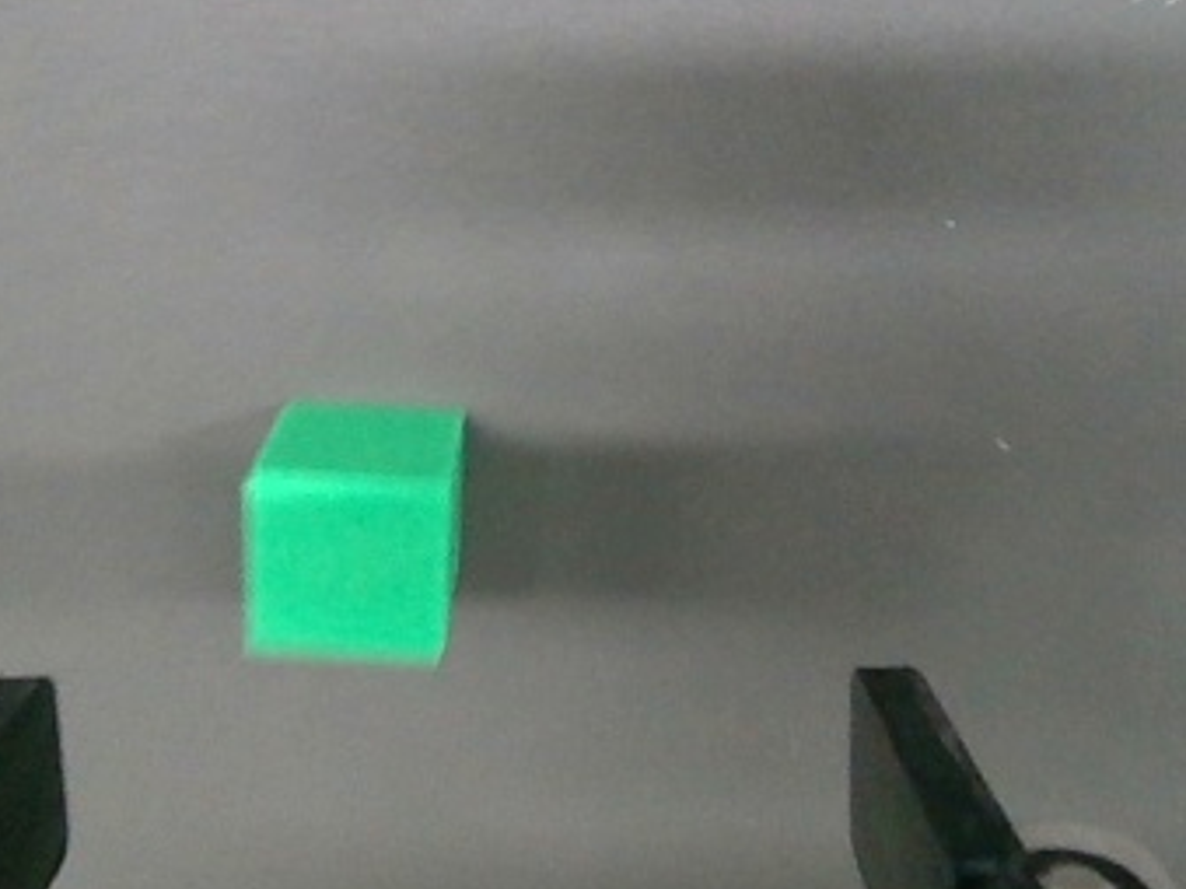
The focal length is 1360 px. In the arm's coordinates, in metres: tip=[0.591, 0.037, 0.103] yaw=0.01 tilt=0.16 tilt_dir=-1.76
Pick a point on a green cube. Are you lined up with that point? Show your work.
Green cube: pixel (358, 537)
Going straight down, the gripper lands at: (509, 439)
Offset right in the picture ≈ -0.024 m
Offset up in the picture ≈ -0.003 m
Picture right, in the arm's axes = (cos(yaw), sin(yaw)) = (cos(0.01), sin(0.01)) = (1.000, 0.010)
Picture up, in the arm's axes = (-sin(yaw), cos(yaw)) = (-0.010, 1.000)
Move = offset right × picture right + offset up × picture up = -0.024 × (1.000, 0.010) + (-0.003) × (-0.010, 1.000) = (-0.024, -0.003) m
Goal = tip + move = (0.591, 0.037) + (-0.024, -0.003) = (0.567, 0.034) m
Length of the move = √((-0.024)² + (-0.003)²) = 0.024 m
Lined up (within 0.02 m)? 0.024 ≥ 0.02, so no
